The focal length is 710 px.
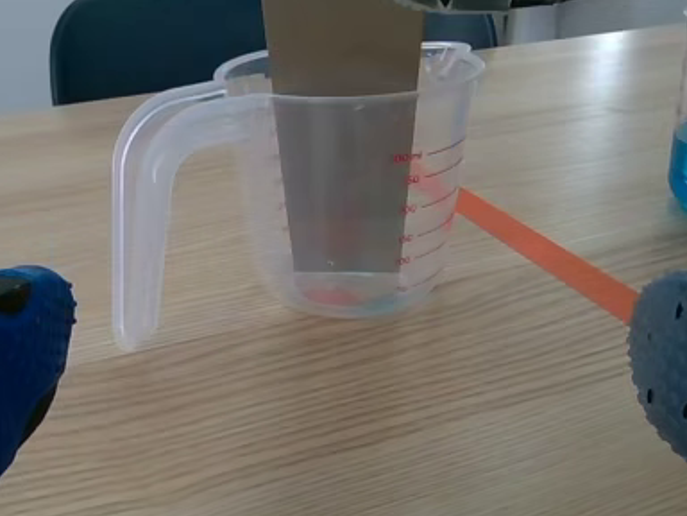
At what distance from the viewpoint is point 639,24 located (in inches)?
94.57

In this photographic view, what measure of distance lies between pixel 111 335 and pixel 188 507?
3.80 inches

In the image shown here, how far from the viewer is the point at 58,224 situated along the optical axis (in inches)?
13.83

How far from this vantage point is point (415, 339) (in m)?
0.26

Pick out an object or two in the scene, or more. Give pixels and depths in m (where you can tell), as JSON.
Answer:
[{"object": "grey metal plate", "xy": [333, 83], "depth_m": 0.219}, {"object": "clear measuring cup", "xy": [369, 235]}]

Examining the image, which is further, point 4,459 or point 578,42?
point 578,42

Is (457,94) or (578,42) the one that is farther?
(578,42)

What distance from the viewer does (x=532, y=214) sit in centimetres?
35.7

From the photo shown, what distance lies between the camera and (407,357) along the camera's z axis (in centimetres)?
24.5

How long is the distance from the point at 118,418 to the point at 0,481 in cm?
3.9

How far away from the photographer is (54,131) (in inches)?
19.78

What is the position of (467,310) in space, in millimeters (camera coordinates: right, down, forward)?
(47, 21, 273)

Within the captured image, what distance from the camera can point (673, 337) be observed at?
0.347 feet

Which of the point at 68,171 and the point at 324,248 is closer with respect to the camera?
the point at 324,248

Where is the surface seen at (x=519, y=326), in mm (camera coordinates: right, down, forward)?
(64, 26, 262)

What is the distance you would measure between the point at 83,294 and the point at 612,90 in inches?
17.57

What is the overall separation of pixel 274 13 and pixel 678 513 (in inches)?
6.89

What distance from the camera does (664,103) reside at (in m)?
0.53
